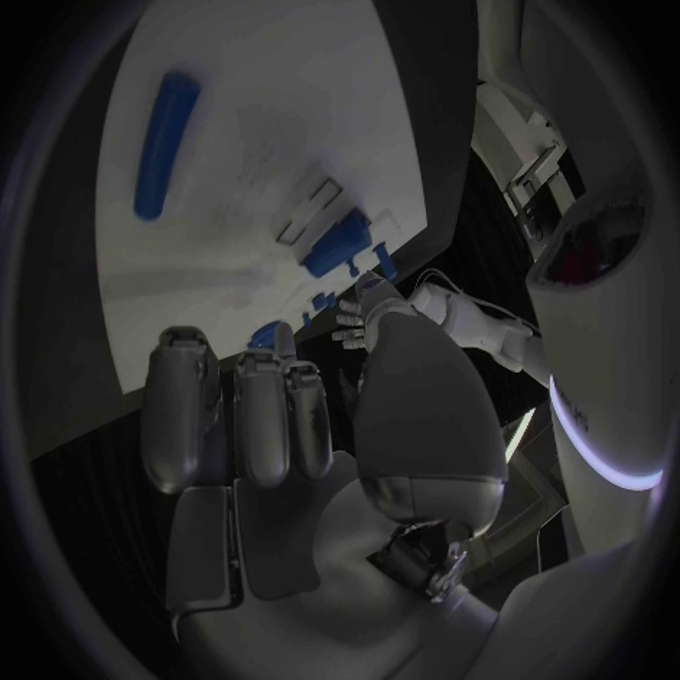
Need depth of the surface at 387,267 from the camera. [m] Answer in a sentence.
The surface at 387,267 has a depth from the camera of 0.267 m.
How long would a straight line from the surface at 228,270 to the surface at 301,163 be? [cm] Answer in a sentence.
The surface at 301,163 lies at a distance from the surface at 228,270 of about 9.6 cm.
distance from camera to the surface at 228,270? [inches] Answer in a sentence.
Along the camera's viewing axis, the surface at 228,270 is 5.9 in out.
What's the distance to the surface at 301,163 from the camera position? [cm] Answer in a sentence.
From the viewpoint of this photo, the surface at 301,163 is 10.6 cm away.
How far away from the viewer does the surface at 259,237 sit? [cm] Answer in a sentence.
From the lens, the surface at 259,237 is about 14.3 cm away.
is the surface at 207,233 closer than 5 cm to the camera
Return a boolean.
false
